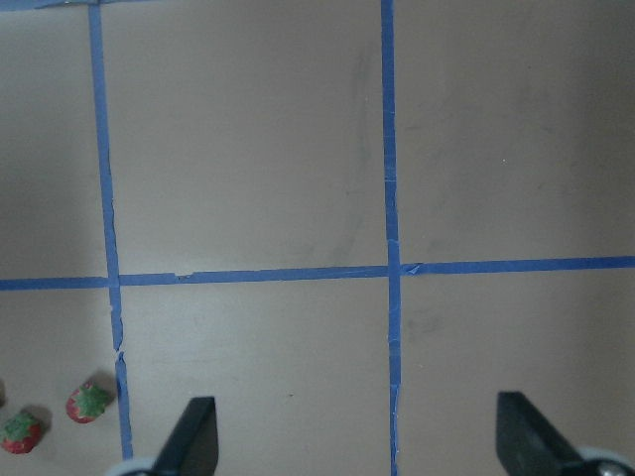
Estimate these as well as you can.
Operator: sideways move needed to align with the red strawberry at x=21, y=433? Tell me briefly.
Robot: It's 27.0 centimeters left.
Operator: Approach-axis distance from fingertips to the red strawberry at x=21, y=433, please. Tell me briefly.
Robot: 21.8 centimeters or so.
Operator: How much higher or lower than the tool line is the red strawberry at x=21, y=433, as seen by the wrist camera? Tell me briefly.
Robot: Move 13.3 centimeters down.
